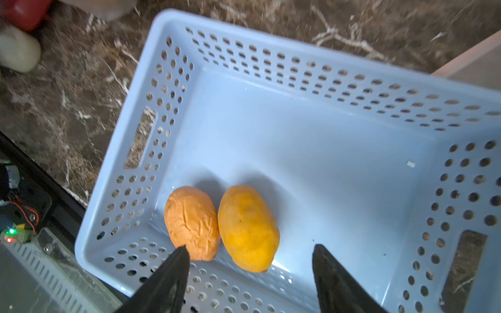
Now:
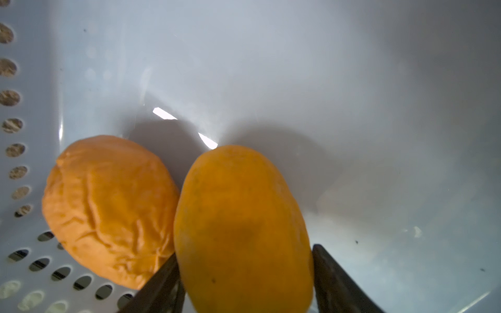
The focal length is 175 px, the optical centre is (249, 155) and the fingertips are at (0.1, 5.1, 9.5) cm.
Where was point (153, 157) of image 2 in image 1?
[204, 194]
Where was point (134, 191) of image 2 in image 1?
[199, 208]
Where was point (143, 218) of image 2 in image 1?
[202, 220]
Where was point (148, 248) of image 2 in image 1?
[204, 234]
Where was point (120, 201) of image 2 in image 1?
[194, 212]
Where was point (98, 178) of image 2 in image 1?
[187, 202]
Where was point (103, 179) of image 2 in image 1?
[188, 203]
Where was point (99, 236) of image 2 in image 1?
[186, 225]
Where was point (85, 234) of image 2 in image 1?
[182, 225]
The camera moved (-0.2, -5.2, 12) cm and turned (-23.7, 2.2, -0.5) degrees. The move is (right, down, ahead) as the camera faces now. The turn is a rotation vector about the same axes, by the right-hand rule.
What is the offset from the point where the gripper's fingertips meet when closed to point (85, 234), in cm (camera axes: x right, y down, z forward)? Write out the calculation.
Match in image 1: (182, 225)
Lens distortion: small
Without the rotation = (182, 225) rotated by (23.7, -2.2, 0.5) degrees = (179, 149)
Shift in x = 179 − 85 = 94 px
Pixels from centre = 179 − 249 = -70 px
Depth = (focal length × move right − pixels from centre × move ahead) / shift = (175 × (-0.2) − (-70) × 12) / 94 = (-35 − (-840)) / 94 = 805 / 94 = 8.6 cm
Right of the camera ≈ -8.0 cm
Down from the camera ≈ 3.6 cm
Offset = (right, down, depth) − fingertips = (-8.0, 3.6, 8.6) − (0.1, 5.1, 9.5) = (-8.1, -1.5, -0.9) cm
Would closing now pinch that exact spot? no
